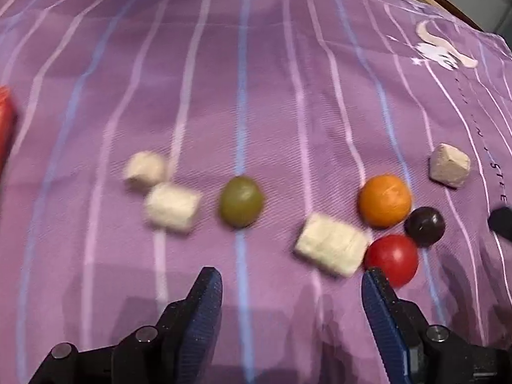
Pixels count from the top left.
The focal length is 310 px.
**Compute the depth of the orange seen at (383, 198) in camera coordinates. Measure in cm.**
18.0 centimetres.

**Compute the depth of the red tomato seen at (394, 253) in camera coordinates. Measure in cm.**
16.3 centimetres.

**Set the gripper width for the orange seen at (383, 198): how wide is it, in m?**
0.035 metres.

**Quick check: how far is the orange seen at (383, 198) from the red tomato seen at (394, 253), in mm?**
35 millimetres.

